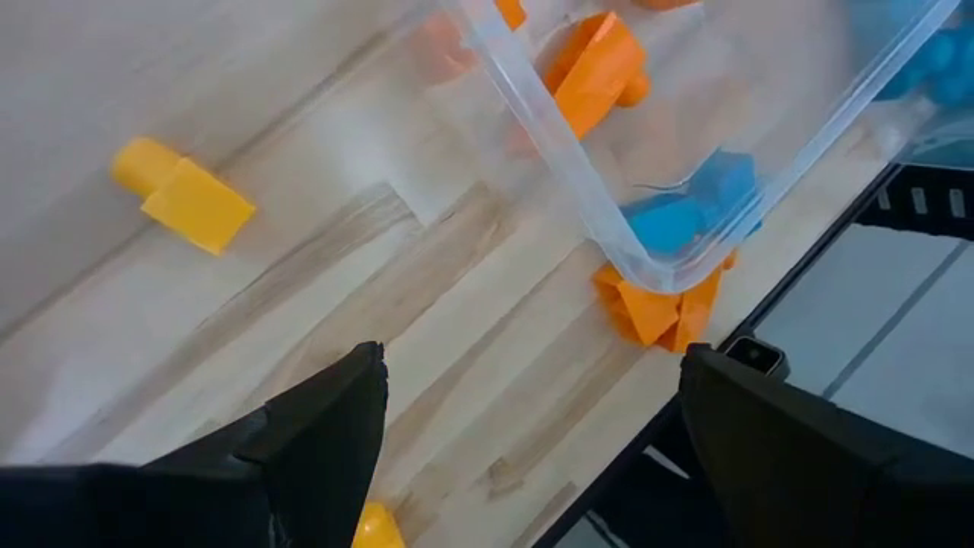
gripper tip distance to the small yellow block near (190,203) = 19.9 cm
